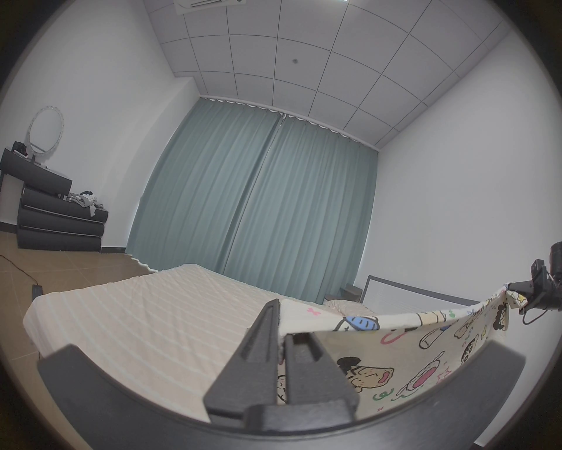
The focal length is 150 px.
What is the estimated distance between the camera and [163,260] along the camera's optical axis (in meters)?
1.679

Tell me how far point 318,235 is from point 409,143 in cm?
175.7

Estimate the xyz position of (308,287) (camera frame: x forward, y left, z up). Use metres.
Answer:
(1.819, -0.351, -0.795)

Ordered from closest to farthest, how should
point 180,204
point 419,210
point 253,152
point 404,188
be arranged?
point 419,210 → point 404,188 → point 180,204 → point 253,152

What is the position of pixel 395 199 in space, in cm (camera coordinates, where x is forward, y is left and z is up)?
(157.9, -142.5, 31.1)

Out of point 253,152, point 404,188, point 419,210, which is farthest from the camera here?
point 253,152

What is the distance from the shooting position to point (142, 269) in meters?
1.588

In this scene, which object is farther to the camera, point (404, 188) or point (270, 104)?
point (270, 104)

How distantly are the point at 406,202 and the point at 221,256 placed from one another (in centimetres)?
225.5

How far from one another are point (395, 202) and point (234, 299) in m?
2.016

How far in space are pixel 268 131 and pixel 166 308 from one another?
2.371 metres

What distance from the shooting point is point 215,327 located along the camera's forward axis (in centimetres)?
61.0

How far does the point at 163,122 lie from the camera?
5.297ft

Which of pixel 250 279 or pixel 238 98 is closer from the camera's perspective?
pixel 250 279

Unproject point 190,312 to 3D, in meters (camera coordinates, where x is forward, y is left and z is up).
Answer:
(0.638, 0.458, -0.447)

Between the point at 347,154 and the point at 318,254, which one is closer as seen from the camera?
the point at 318,254

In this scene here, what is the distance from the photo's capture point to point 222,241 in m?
1.788

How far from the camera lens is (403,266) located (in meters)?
1.186

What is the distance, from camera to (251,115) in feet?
6.838

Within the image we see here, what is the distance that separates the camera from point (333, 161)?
209.4cm

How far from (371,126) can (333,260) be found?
2.065m

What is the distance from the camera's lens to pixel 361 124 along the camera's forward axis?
6.108ft

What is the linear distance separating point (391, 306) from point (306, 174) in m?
1.847
